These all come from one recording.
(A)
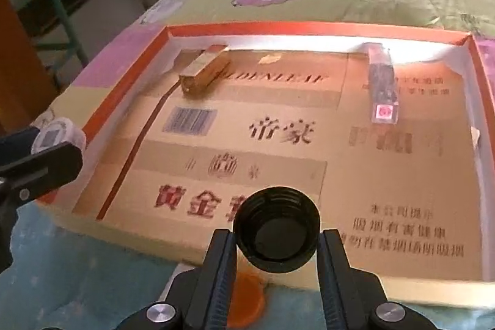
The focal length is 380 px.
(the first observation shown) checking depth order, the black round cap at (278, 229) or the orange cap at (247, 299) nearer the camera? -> black round cap
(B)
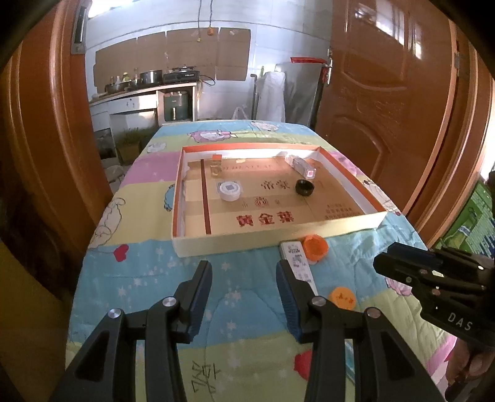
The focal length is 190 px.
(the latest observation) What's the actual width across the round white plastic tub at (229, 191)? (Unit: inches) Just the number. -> 1.2
